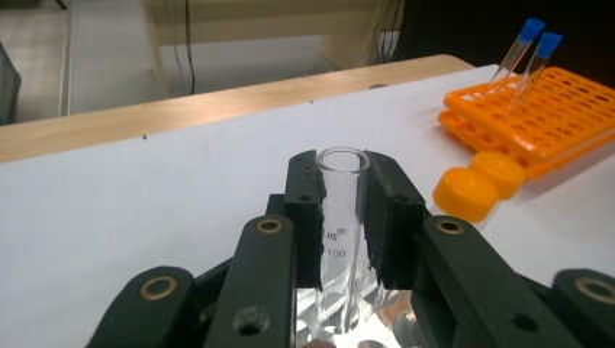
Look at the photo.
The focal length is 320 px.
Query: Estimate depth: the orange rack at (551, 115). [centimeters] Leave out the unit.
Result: 34.5
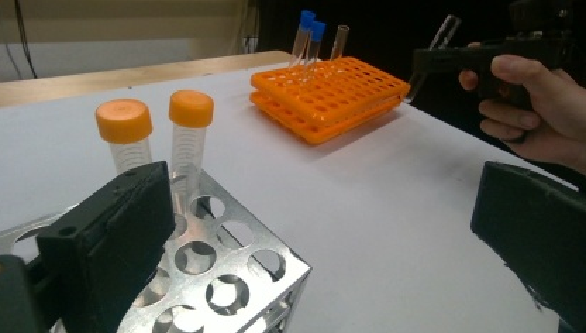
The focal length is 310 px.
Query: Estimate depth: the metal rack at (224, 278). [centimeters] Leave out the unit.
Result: 14.1
